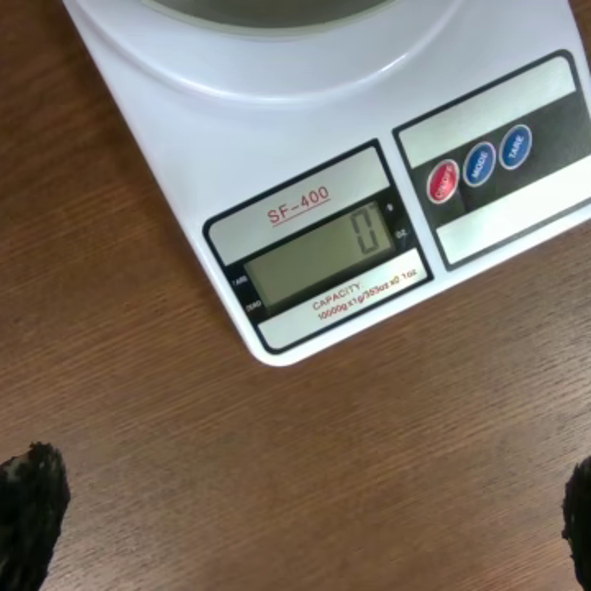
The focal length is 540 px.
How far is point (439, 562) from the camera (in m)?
0.236
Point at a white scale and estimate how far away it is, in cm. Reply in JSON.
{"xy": [375, 145], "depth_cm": 18.2}
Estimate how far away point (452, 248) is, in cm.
19.7
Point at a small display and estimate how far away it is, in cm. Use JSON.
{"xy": [348, 243], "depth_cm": 19.1}
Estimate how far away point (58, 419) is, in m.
0.211
